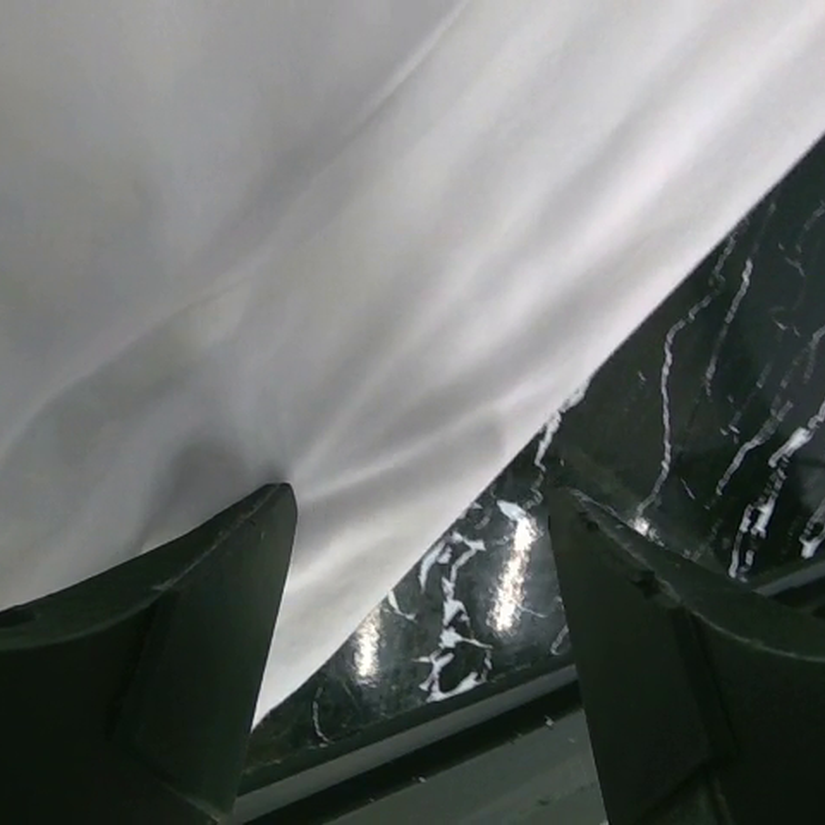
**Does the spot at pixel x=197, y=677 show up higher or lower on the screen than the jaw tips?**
lower

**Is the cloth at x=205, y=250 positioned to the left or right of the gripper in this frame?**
left

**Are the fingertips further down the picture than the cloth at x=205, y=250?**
yes

